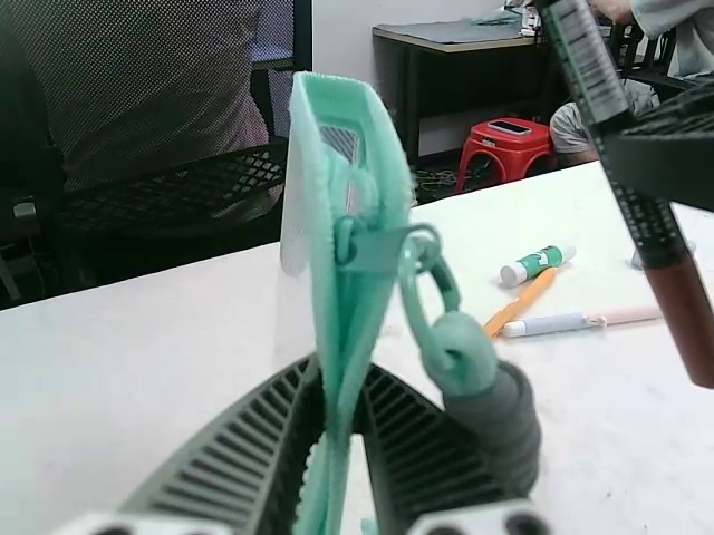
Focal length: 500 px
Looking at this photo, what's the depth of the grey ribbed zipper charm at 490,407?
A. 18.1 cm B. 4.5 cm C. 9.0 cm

C

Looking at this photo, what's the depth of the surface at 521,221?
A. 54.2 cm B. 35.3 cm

A

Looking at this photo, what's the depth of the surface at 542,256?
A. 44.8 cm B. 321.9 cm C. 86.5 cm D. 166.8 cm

A

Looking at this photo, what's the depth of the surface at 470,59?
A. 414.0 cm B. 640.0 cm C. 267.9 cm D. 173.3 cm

C

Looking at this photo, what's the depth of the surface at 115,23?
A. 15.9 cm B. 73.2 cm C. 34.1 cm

B

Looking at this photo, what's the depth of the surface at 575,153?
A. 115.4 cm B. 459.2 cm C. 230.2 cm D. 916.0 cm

C

